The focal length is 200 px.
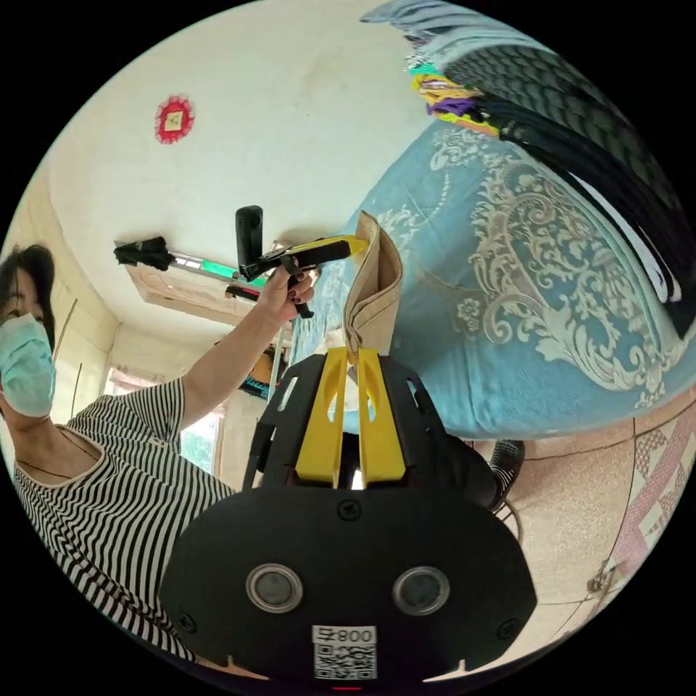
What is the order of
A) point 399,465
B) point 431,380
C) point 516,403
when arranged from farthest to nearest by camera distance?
point 431,380
point 516,403
point 399,465

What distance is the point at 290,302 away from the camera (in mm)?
331

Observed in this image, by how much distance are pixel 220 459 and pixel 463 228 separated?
11.335 feet

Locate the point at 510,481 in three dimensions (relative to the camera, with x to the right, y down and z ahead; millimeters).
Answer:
(437, 348, 383)

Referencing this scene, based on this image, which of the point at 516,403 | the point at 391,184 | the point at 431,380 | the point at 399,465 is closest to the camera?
the point at 399,465

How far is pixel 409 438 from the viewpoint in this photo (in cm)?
6.9

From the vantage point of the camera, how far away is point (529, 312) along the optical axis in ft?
0.548

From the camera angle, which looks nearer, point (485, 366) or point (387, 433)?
point (387, 433)

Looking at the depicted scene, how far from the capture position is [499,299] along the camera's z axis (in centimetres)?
20.5

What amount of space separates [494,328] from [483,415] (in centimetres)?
10.2

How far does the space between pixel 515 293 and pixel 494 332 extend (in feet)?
0.180

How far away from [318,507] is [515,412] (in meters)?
0.220

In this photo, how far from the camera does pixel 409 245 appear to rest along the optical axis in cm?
39.6

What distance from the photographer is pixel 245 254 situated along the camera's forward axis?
0.259 meters

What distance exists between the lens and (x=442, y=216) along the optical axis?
31.9 centimetres

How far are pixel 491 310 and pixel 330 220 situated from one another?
834mm

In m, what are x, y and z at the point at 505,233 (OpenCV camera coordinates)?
(0.213, -0.165, 0.201)

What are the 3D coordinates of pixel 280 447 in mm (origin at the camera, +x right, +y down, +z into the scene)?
(-24, 33, 64)

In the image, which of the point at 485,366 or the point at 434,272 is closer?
the point at 485,366

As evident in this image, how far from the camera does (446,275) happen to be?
11.46 inches

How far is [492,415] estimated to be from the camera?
0.189m

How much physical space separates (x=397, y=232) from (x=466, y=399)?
426 mm

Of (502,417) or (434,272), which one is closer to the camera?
(502,417)
